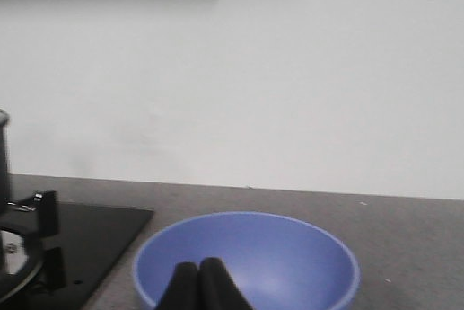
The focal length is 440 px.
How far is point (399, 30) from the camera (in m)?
0.528
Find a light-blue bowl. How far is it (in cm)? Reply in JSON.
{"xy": [292, 269], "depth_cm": 36.6}
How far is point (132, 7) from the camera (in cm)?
56.7
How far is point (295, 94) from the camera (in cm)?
57.3
